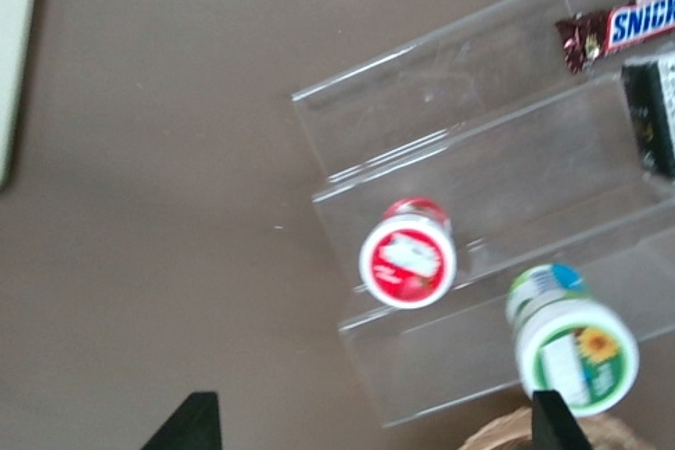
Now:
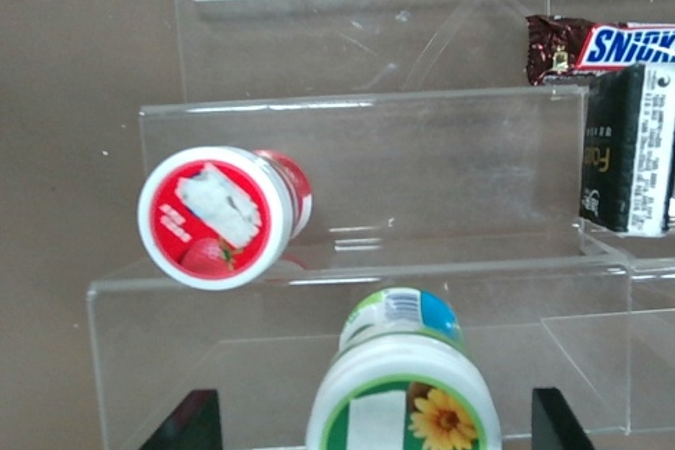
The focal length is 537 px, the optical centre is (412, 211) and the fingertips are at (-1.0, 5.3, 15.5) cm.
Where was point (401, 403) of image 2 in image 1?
[569, 342]
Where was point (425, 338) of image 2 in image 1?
[569, 300]
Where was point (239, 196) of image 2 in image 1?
[420, 246]
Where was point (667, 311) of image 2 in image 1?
out of view
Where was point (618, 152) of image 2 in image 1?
[657, 126]
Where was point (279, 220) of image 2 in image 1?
[449, 252]
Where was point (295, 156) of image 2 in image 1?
[425, 194]
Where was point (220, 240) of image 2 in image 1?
[417, 276]
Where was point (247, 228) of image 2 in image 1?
[431, 263]
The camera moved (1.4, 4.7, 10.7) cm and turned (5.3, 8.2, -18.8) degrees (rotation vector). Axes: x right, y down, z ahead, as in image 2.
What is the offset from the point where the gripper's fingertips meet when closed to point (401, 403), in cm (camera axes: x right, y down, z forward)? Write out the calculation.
In image 1: (569, 342)
Lens distortion: small
With the camera's turn undone = (569, 342) rotated by (-5.3, -8.2, 18.8) degrees = (435, 423)
Shift in x = 435 - 401 = 34 px
Pixels from centre = 435 - 412 = 23 px
Depth = (focal length * move right - pixels from centre * move ahead) / shift = (537 * 1.4 - 23 * 10.7) / 34 = (751.8 - 246.1) / 34 = 505.7 / 34 = 14.9 cm
Right of the camera = (x - centre x) * depth / focal length = (401 - 412) * 14.9 / 537 = -0.3 cm
Down from the camera = (y - centre y) * depth / focal length = (403 - 211) * 14.9 / 537 = 5.3 cm
Offset = (right, down, depth) - fingertips = (-0.3, 5.3, 14.9) - (-1.0, 5.3, 15.5) = (0.7, 0.0, -0.6) cm
Between the fingers? yes
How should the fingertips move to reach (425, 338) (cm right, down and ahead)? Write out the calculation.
In image 1: (569, 300)
Lens distortion: small
With the camera's turn undone = (569, 300) rotated by (-5.3, -8.2, 18.8) degrees = (448, 382)
Shift in y = 382 - 338 = 44 px
Pixels from centre = 382 - 211 = 171 px
Depth = (focal length * move down - pixels from centre * move ahead) / shift = (537 * 4.7 - 171 * 10.7) / 44 = (2523.9 - 1829.7) / 44 = 694.2 / 44 = 15.8 cm
Right of the camera = (x - centre x) * depth / focal length = (425 - 412) * 15.8 / 537 = 0.4 cm
Down from the camera = (y - centre y) * depth / focal length = (338 - 211) * 15.8 / 537 = 3.7 cm
Offset = (right, down, depth) - fingertips = (0.4, 3.7, 15.8) - (-1.0, 5.3, 15.5) = (1.4, -1.6, 0.3) cm
Between the fingers? maybe
